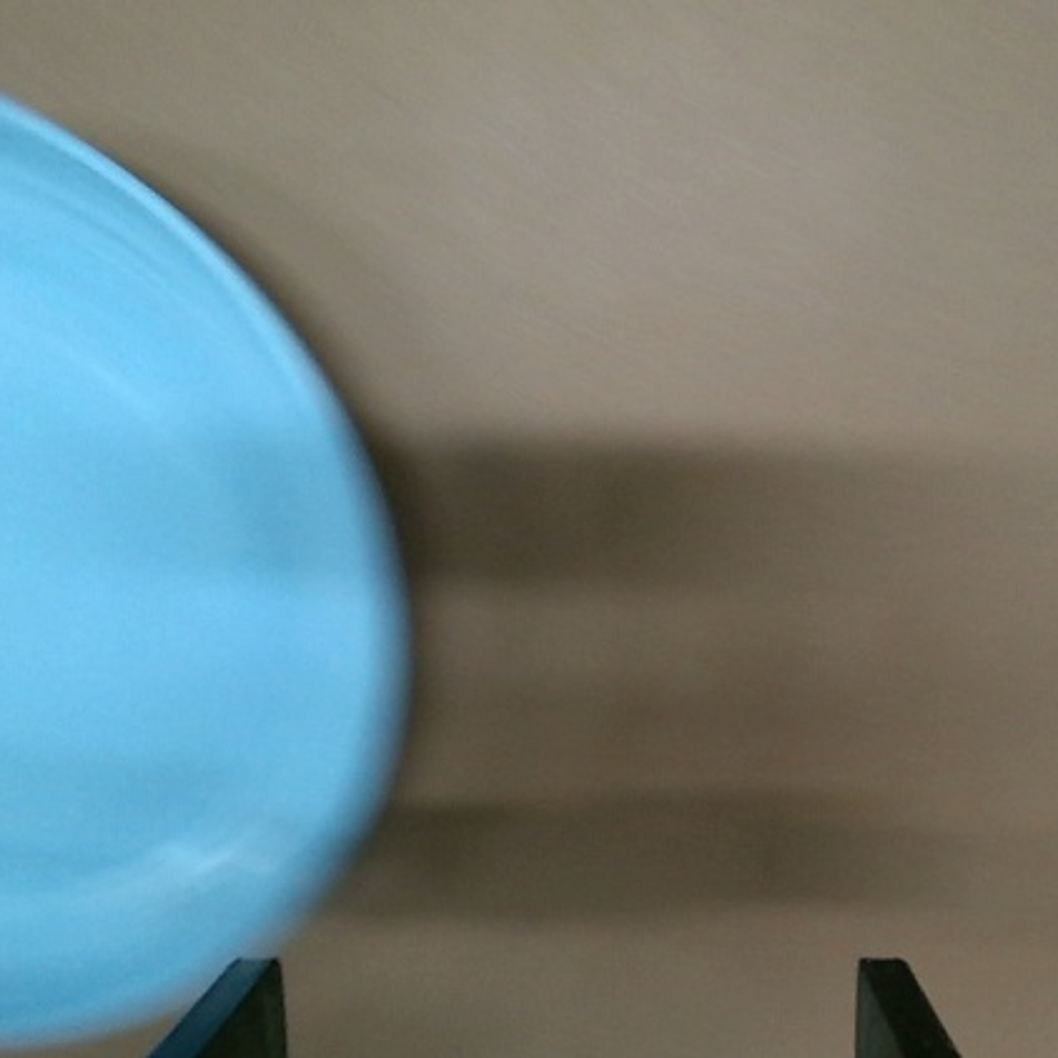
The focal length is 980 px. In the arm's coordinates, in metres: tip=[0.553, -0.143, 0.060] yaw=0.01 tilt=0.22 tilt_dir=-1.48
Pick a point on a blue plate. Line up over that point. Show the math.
Blue plate: at (116, 658)
Going straight down, the gripper lands at: (584, 790)
Error right in the picture ≈ -0.101 m
Error up in the picture ≈ 0.038 m
Picture right, in the arm's axes = (cos(yaw), sin(yaw)) = (cos(0.01), sin(0.01)) = (1.000, 0.010)
Picture up, in the arm's axes = (-sin(yaw), cos(yaw)) = (-0.010, 1.000)
Move = error right × picture right + error up × picture up = -0.101 × (1.000, 0.010) + 0.038 × (-0.010, 1.000) = (-0.101, 0.037) m
Target = tip + move = (0.553, -0.143) + (-0.101, 0.037) = (0.452, -0.106) m
Distance to move = √((-0.101)² + 0.037²) = 0.108 m
Already lined up (within 0.02 m)? 0.108 ≥ 0.02, so no
